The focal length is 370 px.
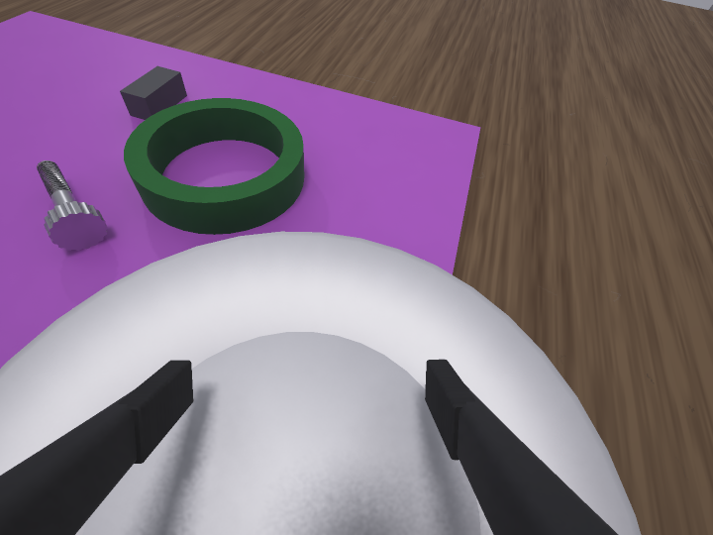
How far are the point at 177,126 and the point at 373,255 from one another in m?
0.153

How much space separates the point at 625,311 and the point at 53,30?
0.494 m

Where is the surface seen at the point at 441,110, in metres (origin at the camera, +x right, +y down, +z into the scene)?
(0.072, -0.133, 0.309)

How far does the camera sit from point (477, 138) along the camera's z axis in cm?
28.6

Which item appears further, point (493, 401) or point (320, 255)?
point (320, 255)

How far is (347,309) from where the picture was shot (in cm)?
17.4

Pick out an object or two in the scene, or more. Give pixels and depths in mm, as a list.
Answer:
- block (153, 92): 251 mm
- bolt (71, 217): 174 mm
- plate (300, 392): 153 mm

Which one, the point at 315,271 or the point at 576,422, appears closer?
the point at 576,422

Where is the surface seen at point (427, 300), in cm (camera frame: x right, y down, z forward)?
(3.4, 1.6, 17.5)

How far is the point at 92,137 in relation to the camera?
243mm

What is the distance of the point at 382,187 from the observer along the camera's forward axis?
0.241 metres

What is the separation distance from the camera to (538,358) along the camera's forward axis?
158 millimetres

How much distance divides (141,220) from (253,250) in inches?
3.01

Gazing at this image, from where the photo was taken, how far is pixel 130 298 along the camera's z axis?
0.159 m

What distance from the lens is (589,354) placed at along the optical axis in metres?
0.184

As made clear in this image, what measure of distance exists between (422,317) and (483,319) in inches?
1.10

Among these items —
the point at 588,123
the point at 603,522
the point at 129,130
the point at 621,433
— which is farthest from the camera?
the point at 588,123

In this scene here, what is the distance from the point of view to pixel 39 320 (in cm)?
16.5
